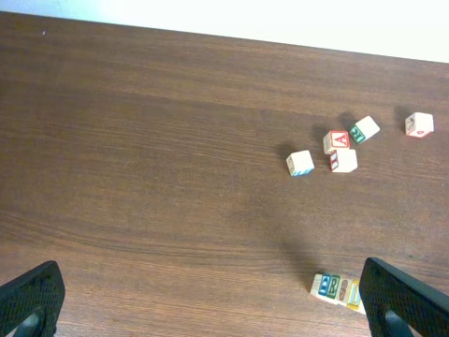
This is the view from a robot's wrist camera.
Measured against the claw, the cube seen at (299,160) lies right.
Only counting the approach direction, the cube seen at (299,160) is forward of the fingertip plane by 37 cm.
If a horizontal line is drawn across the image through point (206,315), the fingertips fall above it.
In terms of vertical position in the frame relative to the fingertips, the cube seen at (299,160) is further up.
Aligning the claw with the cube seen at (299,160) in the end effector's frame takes 14 cm to the right and 13 cm down.
